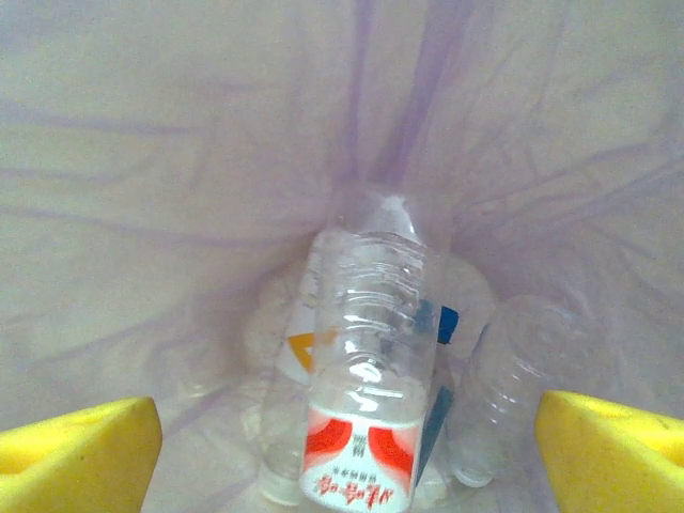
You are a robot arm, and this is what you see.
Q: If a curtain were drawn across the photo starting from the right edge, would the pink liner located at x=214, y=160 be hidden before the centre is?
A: No.
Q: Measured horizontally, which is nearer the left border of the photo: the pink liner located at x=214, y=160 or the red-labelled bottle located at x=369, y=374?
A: The pink liner.
